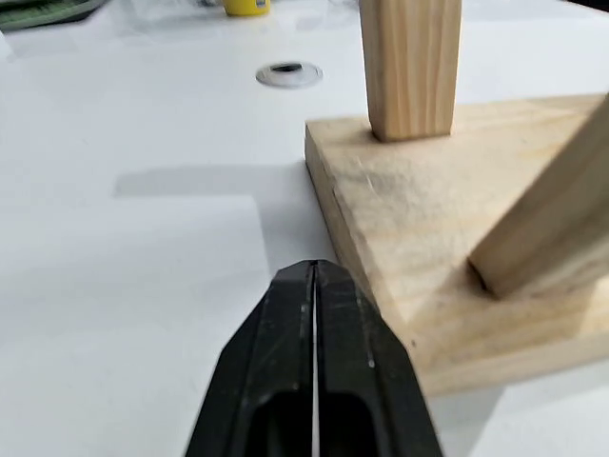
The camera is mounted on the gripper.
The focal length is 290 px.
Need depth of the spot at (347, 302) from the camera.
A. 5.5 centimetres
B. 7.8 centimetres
B.

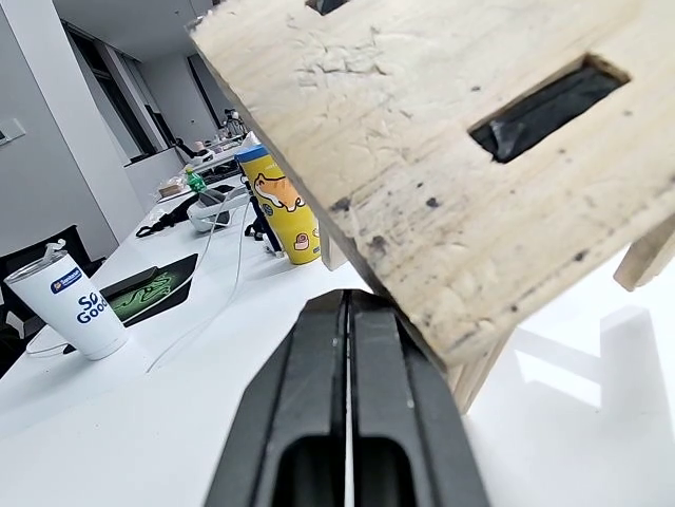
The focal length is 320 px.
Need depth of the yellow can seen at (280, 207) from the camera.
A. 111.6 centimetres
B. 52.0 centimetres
B.

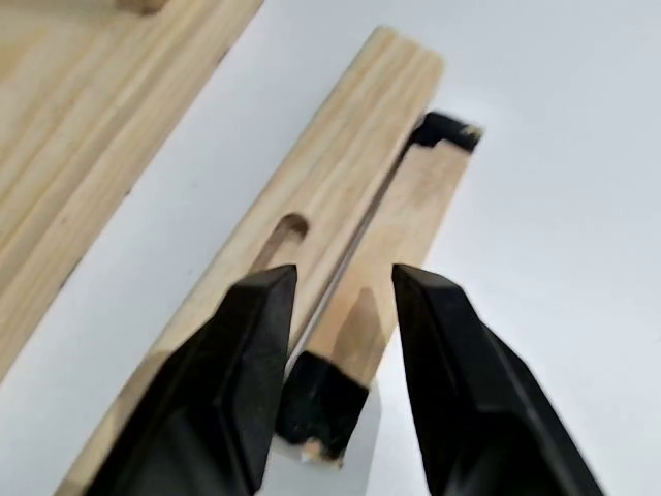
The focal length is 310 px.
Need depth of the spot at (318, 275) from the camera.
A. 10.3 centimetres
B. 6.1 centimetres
A.

